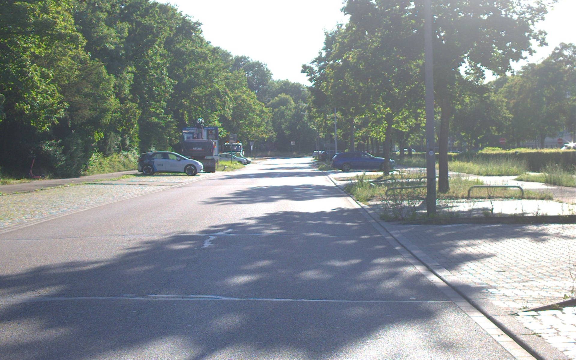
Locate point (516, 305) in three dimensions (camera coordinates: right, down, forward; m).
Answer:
(2.22, 1.24, 9.91)

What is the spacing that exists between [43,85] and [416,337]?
38063 mm

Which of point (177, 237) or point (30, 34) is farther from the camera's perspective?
point (30, 34)

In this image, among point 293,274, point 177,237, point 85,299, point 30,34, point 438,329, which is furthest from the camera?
point 30,34

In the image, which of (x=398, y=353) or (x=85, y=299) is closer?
(x=398, y=353)

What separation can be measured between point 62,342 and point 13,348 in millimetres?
381

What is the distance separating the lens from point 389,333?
863 cm

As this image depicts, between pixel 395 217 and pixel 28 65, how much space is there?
1057 inches

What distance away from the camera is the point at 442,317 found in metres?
9.36

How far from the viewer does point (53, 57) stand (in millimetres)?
52476

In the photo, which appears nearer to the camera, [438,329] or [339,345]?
[339,345]

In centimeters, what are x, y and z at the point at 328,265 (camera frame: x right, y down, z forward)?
(56, 116, 1353)

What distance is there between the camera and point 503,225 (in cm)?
1933

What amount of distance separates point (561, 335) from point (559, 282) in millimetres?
3247

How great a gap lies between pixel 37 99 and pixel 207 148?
3084cm

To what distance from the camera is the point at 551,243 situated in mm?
15781

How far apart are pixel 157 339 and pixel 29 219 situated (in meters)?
15.9

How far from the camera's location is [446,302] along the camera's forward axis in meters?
10.3

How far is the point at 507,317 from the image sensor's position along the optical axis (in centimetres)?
934

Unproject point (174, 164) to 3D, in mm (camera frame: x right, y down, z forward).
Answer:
(-7233, -747, 66743)

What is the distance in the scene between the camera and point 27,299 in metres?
10.7

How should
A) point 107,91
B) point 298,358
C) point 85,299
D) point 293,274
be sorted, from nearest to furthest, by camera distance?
point 298,358 → point 85,299 → point 293,274 → point 107,91

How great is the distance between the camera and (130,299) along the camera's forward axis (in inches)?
413
